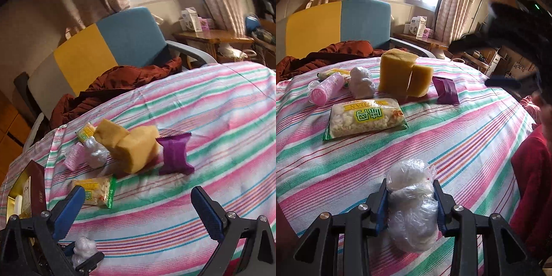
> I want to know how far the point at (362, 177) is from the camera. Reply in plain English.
Depth: 0.116 m.
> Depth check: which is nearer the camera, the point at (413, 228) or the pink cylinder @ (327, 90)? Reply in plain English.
The point at (413, 228) is closer to the camera.
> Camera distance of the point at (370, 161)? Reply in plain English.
The depth is 0.129 m.
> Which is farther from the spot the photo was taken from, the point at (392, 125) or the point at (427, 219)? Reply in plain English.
My answer is the point at (392, 125).
